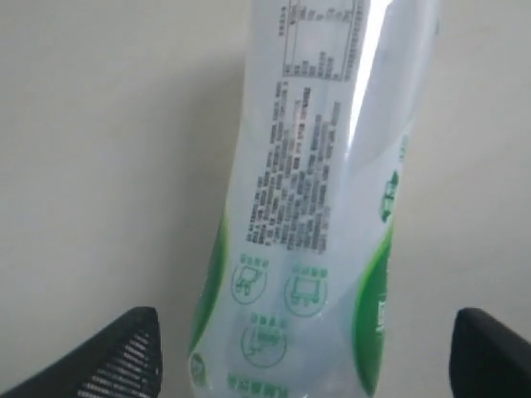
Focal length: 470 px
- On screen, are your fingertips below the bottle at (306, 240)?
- Yes.
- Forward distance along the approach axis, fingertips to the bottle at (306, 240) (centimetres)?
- The forward offset of the bottle at (306, 240) from the gripper's fingertips along the approach axis is 1.9 centimetres.
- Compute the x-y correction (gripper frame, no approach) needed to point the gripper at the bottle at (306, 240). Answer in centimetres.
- The sideways and vertical offset from the gripper's axis to the bottle at (306, 240) is 0.1 centimetres to the left and 2.0 centimetres up.
